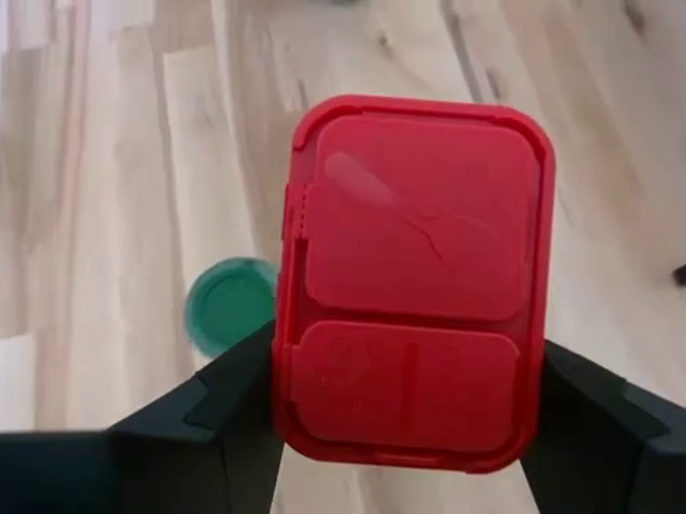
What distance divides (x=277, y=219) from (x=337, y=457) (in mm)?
250

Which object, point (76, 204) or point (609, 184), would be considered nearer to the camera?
point (609, 184)

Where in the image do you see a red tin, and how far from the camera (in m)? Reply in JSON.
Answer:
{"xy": [409, 279], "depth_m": 0.079}

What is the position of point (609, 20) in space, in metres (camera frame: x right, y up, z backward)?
(0.201, 0.179, -0.344)

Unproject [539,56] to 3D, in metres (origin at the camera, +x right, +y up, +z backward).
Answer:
(0.146, 0.149, -0.340)

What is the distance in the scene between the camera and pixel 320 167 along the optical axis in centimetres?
8.1

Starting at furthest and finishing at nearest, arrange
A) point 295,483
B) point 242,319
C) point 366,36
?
1. point 366,36
2. point 295,483
3. point 242,319

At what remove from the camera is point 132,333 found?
11.94 inches

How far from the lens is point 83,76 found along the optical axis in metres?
0.373

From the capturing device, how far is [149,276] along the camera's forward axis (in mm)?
315

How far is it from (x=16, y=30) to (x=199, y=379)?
46.1 centimetres

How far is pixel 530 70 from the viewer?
33.7cm

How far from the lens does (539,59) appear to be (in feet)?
1.111

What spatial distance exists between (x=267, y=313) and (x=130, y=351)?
158mm

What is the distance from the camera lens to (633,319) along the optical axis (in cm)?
27.6

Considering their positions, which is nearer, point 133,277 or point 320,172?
point 320,172

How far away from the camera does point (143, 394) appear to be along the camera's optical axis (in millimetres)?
291

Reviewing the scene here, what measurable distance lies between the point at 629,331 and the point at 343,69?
0.267 m
